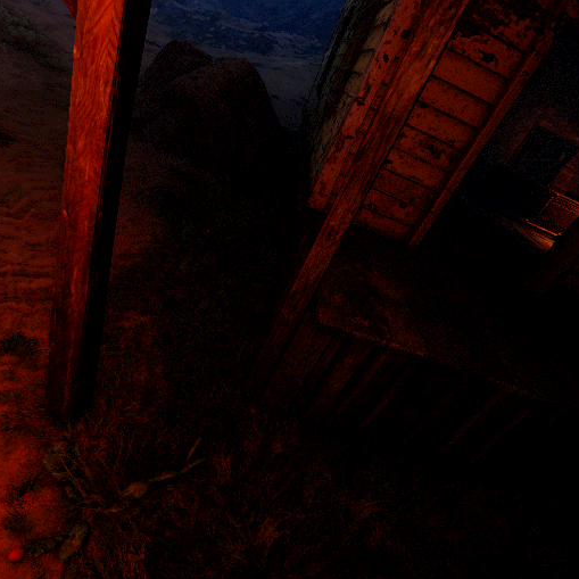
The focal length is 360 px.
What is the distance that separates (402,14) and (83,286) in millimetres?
3186

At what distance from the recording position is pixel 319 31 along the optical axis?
2806 centimetres

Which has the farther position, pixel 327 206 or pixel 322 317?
pixel 327 206

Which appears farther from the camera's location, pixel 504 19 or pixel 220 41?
pixel 220 41

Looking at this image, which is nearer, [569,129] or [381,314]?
[381,314]

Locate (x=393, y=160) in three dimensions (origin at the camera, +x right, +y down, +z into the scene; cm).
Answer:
(102, -127, 360)

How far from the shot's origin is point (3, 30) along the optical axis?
8.93m

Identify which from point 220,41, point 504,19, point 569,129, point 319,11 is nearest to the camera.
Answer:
point 504,19

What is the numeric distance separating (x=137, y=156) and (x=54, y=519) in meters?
5.32

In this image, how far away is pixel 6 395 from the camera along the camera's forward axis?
2.12m

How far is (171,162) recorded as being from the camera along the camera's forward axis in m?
6.17

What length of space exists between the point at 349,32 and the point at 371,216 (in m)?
4.39

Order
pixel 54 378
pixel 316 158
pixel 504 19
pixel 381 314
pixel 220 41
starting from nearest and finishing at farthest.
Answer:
pixel 54 378
pixel 381 314
pixel 504 19
pixel 316 158
pixel 220 41

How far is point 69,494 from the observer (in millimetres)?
1693

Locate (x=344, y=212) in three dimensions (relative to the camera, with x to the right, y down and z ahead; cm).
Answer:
(30, -42, 197)

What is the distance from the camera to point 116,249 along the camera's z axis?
364cm

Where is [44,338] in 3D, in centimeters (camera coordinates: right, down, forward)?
(-171, 34, 253)

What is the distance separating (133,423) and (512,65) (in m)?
4.10

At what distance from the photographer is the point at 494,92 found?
10.7 ft

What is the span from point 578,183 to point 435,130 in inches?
440

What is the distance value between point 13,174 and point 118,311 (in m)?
2.41

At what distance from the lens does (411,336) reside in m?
2.46

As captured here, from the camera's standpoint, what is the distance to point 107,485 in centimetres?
182
